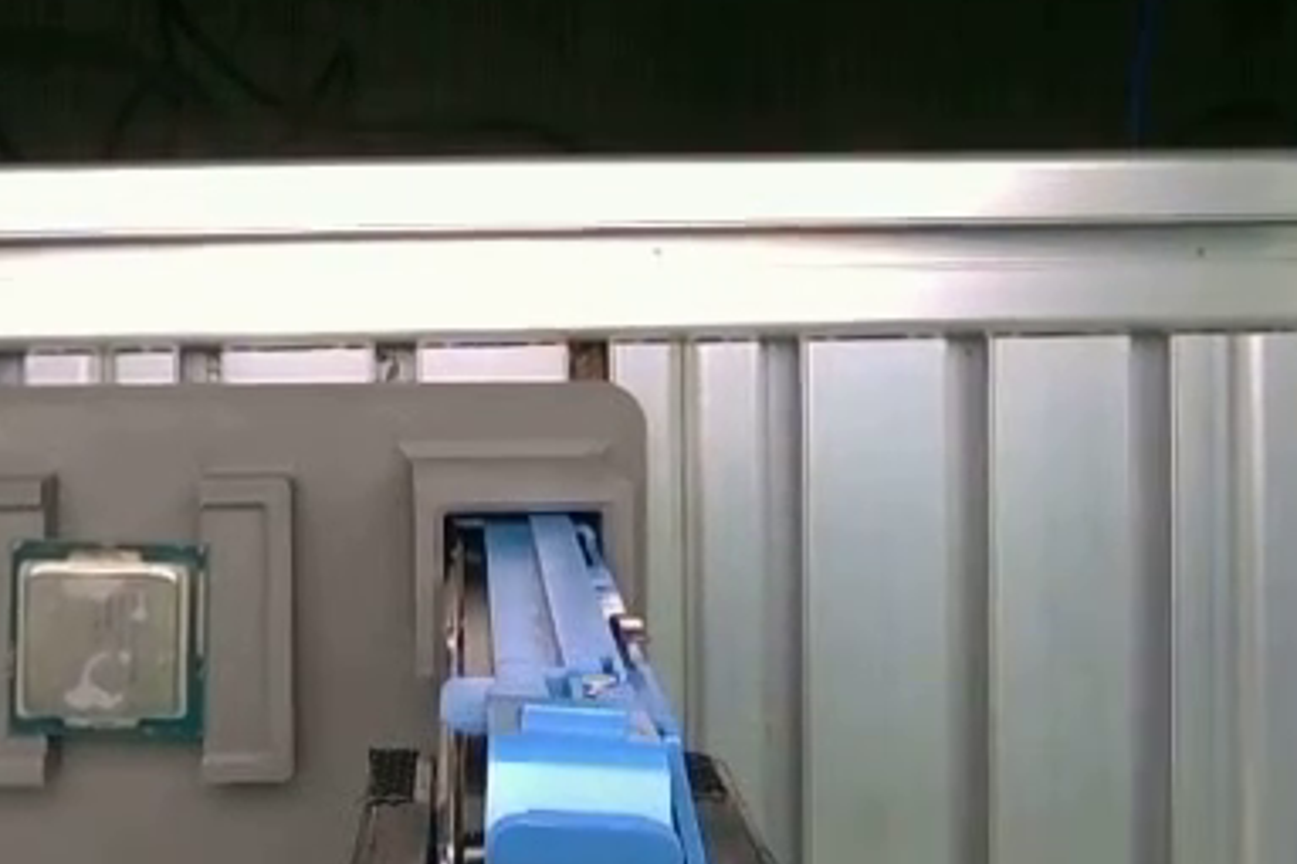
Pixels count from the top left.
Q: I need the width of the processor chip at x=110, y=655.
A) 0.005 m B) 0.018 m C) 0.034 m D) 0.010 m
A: C
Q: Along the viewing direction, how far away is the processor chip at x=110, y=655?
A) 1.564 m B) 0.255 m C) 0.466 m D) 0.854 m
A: B
